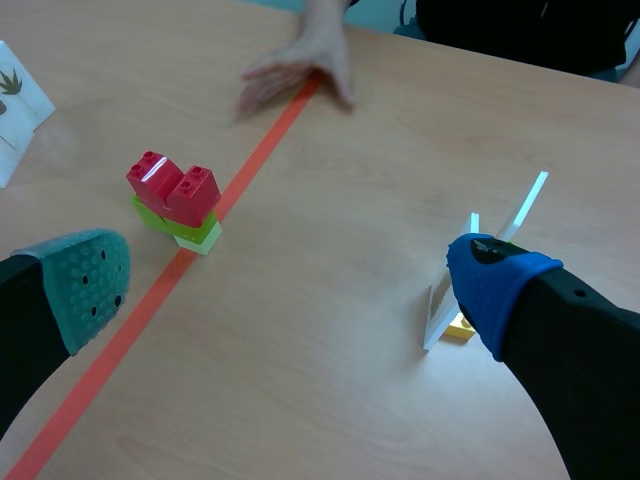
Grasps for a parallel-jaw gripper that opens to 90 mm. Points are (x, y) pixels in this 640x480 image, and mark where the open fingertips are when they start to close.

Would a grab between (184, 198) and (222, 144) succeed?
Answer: No

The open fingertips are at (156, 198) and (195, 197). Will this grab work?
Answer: No

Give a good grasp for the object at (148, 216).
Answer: [[129, 220], [198, 162]]

